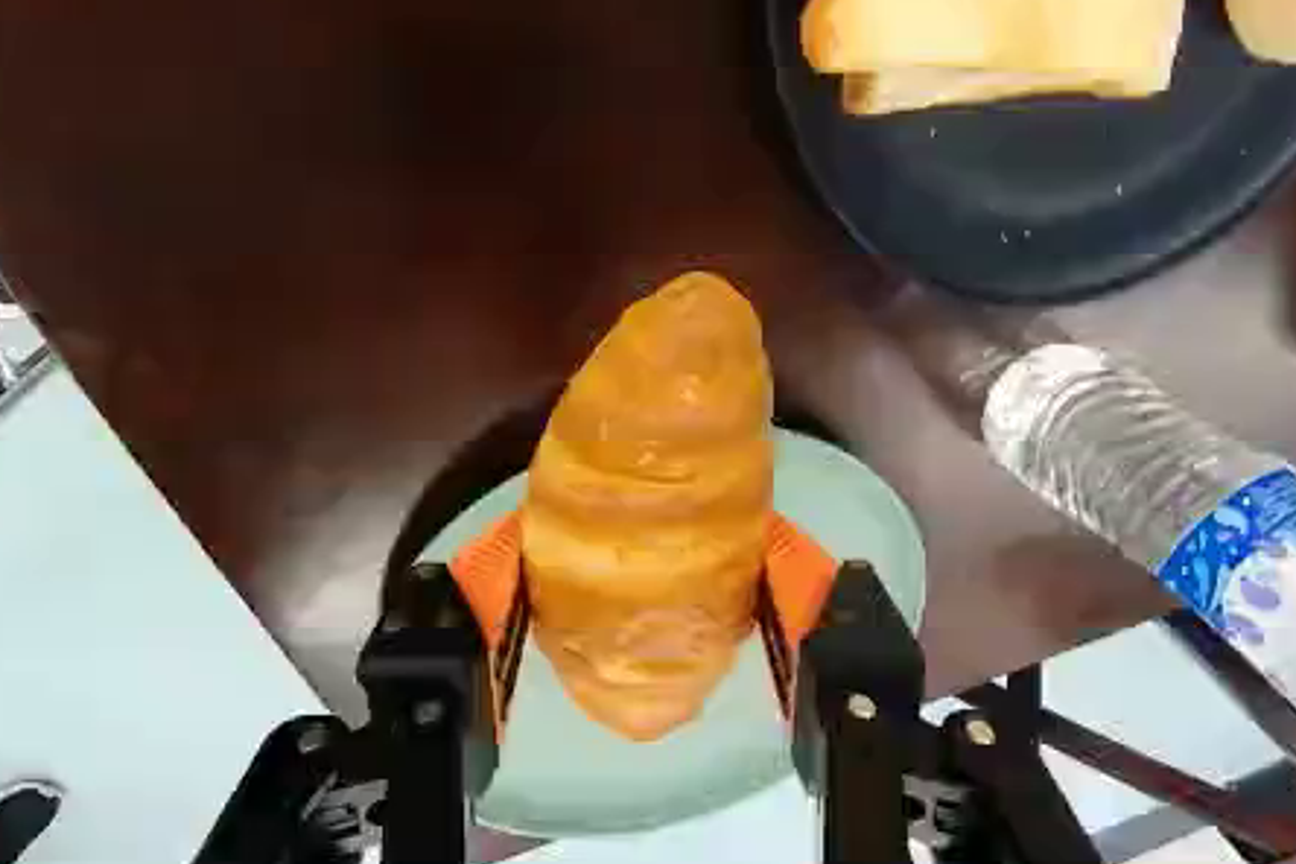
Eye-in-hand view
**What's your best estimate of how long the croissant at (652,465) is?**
4.5 in

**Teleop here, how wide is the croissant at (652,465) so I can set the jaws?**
2.2 in

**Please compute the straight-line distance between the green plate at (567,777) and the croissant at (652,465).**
10.8 in

